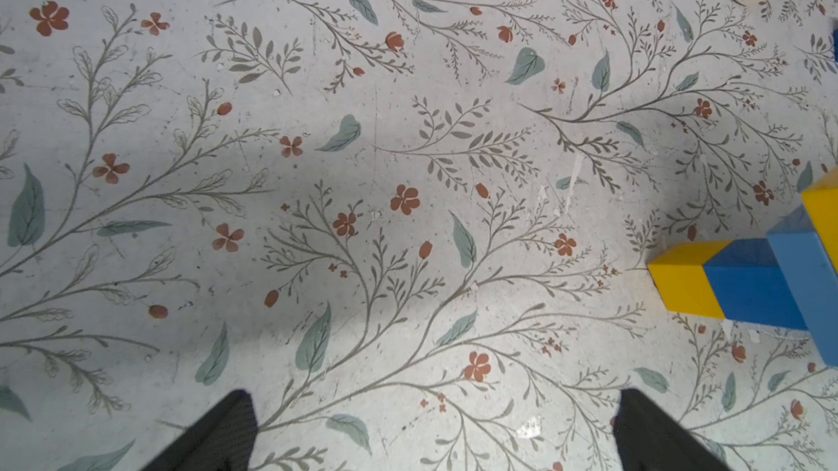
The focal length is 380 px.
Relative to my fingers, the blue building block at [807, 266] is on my right.
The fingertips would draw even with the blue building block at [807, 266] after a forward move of 0.070 m.
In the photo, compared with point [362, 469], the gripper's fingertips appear higher.
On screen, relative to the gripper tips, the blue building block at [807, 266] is higher.
